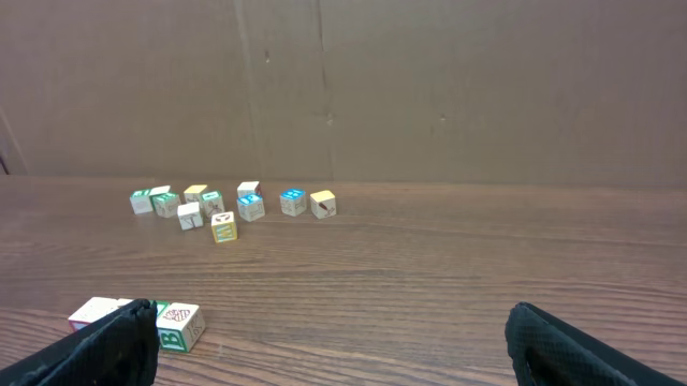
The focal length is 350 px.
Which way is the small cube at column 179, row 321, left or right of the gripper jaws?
left

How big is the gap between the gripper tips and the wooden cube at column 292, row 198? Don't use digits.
forty-four centimetres

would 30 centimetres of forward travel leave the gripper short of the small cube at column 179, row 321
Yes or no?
no

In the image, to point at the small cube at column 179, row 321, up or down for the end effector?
down

